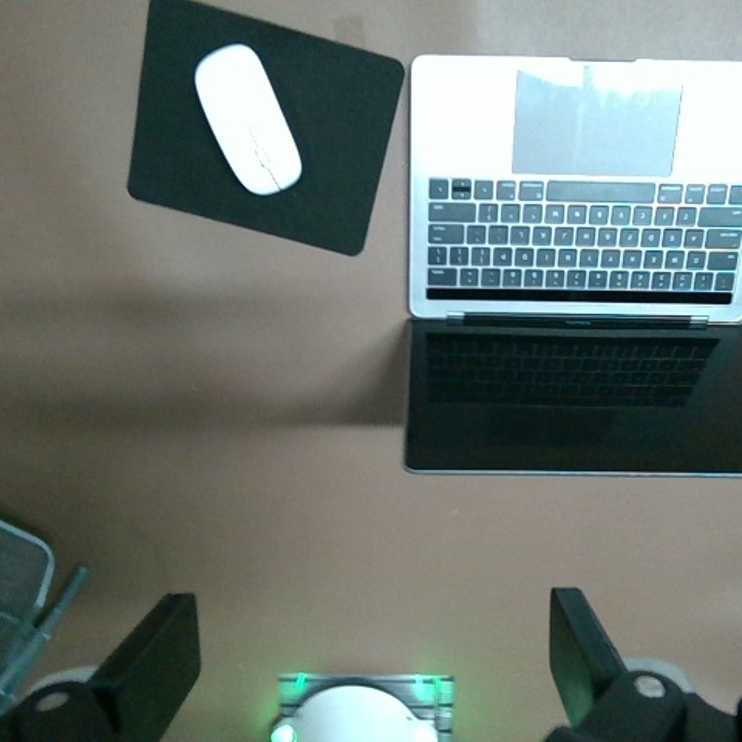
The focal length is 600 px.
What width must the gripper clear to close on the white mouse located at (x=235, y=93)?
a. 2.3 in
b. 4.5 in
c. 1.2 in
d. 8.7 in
a. 2.3 in
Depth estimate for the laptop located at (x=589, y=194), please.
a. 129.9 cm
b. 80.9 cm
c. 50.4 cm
c. 50.4 cm
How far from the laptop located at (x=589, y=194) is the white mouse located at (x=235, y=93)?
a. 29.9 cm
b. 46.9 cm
a. 29.9 cm
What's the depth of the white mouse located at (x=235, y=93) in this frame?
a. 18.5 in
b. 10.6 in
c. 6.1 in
a. 18.5 in
